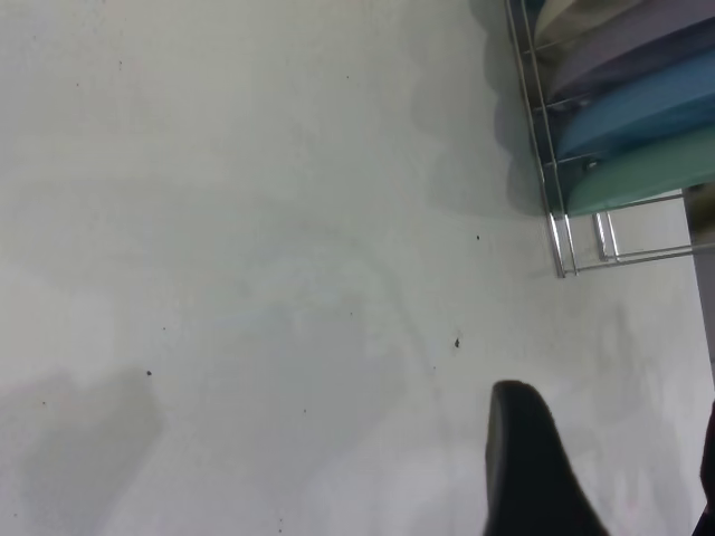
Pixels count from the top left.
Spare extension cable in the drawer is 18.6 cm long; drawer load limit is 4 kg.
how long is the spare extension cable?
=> The spare extension cable is 18.6 cm long.
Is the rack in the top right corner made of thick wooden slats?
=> No, it's made of thin metal wire.
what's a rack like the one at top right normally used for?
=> holding dishes upright to dry or store
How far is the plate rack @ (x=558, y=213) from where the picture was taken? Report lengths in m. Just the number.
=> 0.447
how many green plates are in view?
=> just one
